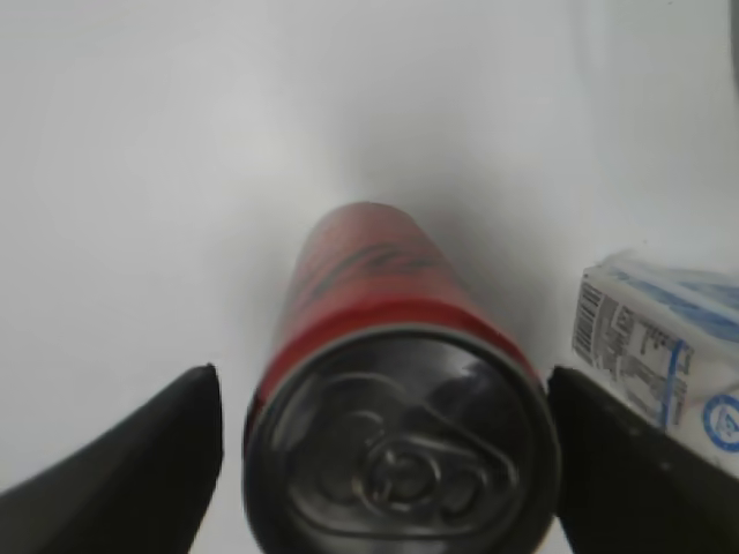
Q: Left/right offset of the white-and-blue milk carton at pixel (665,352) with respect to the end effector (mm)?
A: 87mm to the right to line up with the white-and-blue milk carton at pixel (665,352).
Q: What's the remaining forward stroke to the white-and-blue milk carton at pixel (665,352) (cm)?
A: The white-and-blue milk carton at pixel (665,352): 5.4cm.
